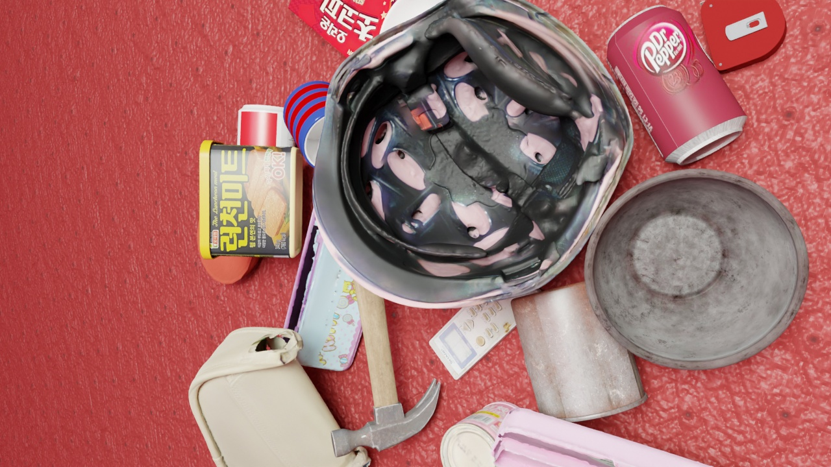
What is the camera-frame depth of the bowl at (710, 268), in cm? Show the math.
Opposite edges: (584, 268), (808, 268)
Actual span across the line of sight ~ 16.9 cm
Span in pixels = 808 - 584 = 224 px
Focal length ~ 600 px
Depth = focal length * actual span / span in pixels = 600 * 16.9 / 224 = 45.3 cm
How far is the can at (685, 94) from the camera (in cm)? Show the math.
Opposite edges: (632, 16), (714, 152)
Actual span across the line of sight ~ 12.3 cm
Span in pixels = sqrt((714 - 632)**2 + (152 - 16)**2) = 159 px
Depth = focal length * actual span / span in pixels = 600 * 12.3 / 159 = 46.4 cm
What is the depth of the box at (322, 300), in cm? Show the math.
Opposite edges: (313, 212), (345, 370)
Actual span across the line of sight ~ 18.8 cm
Span in pixels = sqrt((345 - 313)**2 + (370 - 212)**2) = 161 px
Depth = focal length * actual span / span in pixels = 600 * 18.8 / 161 = 70.1 cm
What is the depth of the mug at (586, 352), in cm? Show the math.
Opposite edges: (560, 287), (599, 418)
Actual span across the line of sight ~ 11.9 cm
Span in pixels = sqrt((599 - 560)**2 + (418 - 287)**2) = 137 px
Depth = focal length * actual span / span in pixels = 600 * 11.9 / 137 = 52.1 cm
